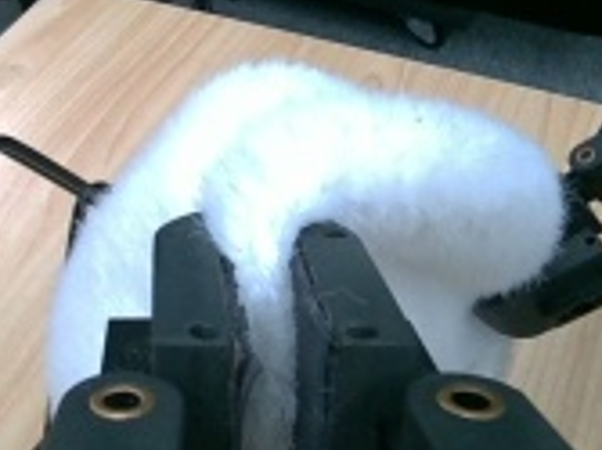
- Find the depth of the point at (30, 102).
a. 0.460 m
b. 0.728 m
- a.
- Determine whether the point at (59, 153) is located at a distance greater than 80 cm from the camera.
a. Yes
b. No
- b.
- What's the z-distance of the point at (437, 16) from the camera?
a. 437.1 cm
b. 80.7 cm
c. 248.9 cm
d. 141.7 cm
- d.
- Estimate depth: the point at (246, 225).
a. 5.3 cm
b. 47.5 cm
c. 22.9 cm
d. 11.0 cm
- d.
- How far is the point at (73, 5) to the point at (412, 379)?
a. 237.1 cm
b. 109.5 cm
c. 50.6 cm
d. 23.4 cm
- c.
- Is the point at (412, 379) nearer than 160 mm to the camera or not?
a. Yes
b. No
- a.
